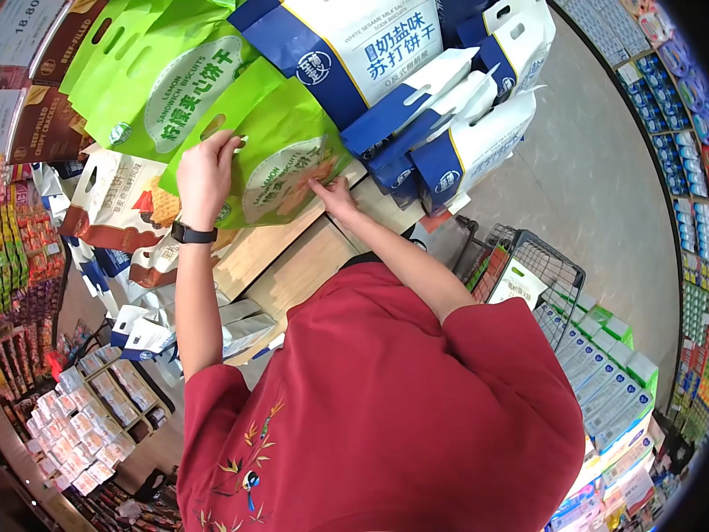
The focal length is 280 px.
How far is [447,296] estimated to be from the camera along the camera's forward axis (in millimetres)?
425

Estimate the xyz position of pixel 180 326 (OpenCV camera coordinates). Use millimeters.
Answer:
(-249, 89, 332)

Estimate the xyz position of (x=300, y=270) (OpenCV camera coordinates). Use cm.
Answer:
(-17.6, 1.4, 88.2)

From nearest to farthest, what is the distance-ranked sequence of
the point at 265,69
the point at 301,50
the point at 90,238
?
1. the point at 301,50
2. the point at 265,69
3. the point at 90,238

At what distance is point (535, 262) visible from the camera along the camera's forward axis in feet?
3.36

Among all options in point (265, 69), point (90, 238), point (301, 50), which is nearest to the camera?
point (301, 50)

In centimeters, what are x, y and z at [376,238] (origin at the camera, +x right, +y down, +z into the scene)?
(4.3, -5.4, 53.5)

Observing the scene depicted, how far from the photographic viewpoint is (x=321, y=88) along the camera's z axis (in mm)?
338

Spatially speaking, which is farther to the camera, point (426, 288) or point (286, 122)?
point (426, 288)

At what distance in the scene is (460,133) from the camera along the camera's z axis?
36.2 cm

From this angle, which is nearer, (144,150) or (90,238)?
(144,150)

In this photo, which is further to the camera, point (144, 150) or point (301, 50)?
point (144, 150)

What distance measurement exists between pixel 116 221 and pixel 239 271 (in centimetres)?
40.3

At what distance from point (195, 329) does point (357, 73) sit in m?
0.46

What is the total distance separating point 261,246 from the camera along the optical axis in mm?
752

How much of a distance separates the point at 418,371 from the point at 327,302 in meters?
0.23

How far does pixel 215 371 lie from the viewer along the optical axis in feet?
1.07

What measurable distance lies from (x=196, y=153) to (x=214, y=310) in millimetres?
226

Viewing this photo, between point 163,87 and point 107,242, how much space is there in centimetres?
41.2

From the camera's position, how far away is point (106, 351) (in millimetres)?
2034

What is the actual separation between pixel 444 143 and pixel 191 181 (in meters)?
0.36

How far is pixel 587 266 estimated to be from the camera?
1.38 meters

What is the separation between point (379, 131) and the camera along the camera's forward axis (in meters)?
0.38
